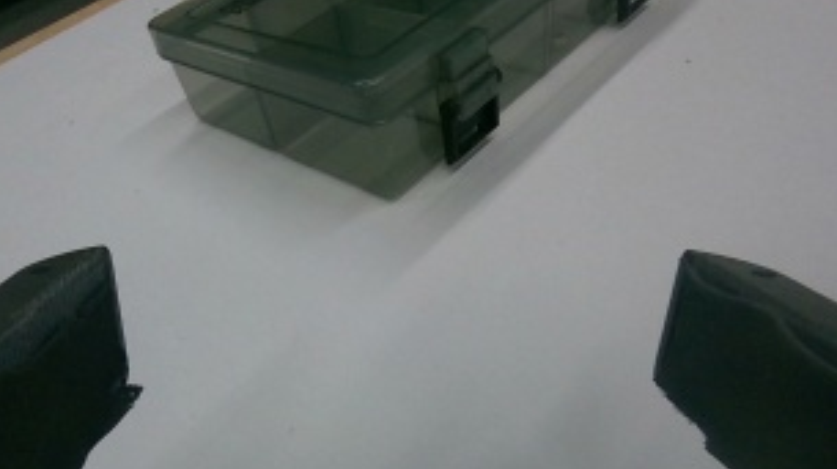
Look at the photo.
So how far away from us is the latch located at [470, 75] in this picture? 19.5 cm
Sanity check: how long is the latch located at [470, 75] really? 4.0 cm
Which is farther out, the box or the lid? the lid
